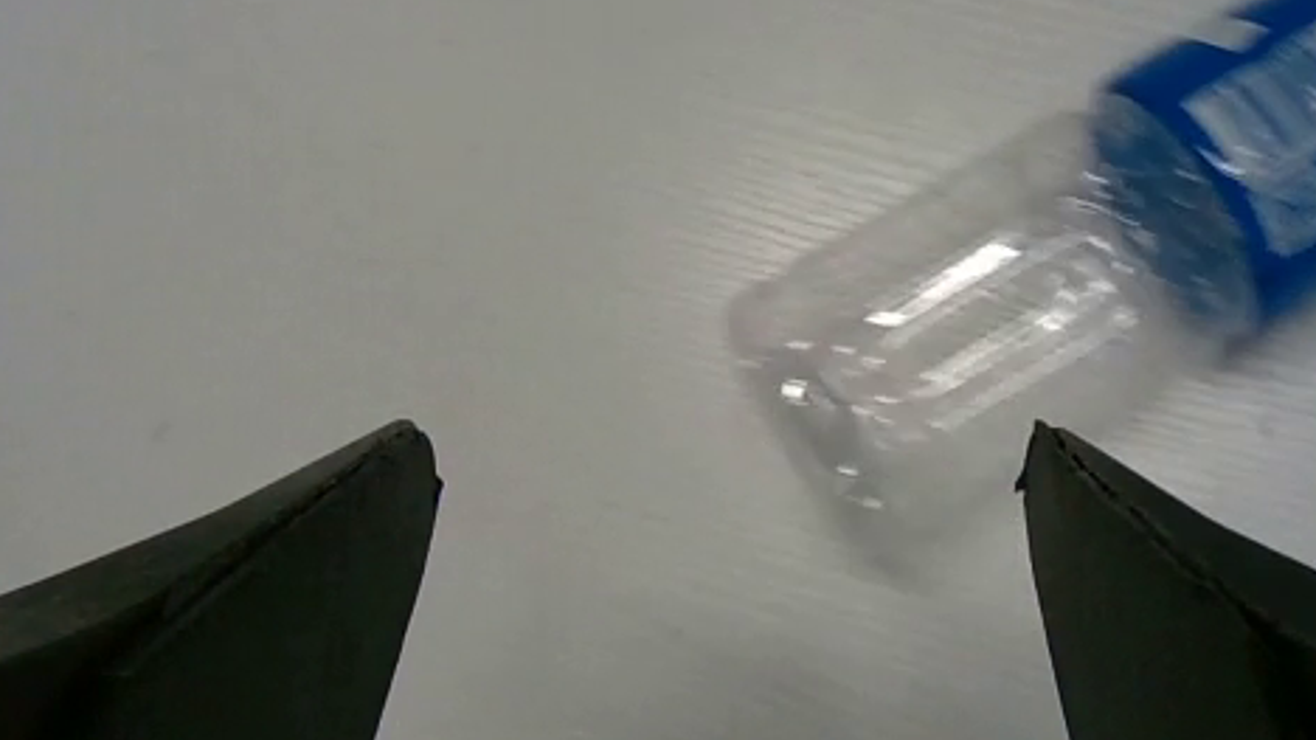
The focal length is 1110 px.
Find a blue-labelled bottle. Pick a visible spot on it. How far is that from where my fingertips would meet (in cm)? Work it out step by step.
Where the fingertips would meet: pixel (727, 455), depth ≈ 14.9 cm
Blue-labelled bottle: pixel (1095, 260), depth ≈ 27.0 cm
Ahead = object depth − fingertip depth = 27.0 − 14.9 = 12.1 cm
Right of the fingertips ≈ 8.5 cm
Down from the fingertips ≈ -3.4 cm
Total distance = √(ahead² + right² + down²) = √(12.1² + 8.5² + (-3.4)²) = 15.2 cm
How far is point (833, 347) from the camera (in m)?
0.28
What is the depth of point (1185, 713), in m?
0.09
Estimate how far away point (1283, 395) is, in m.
0.26
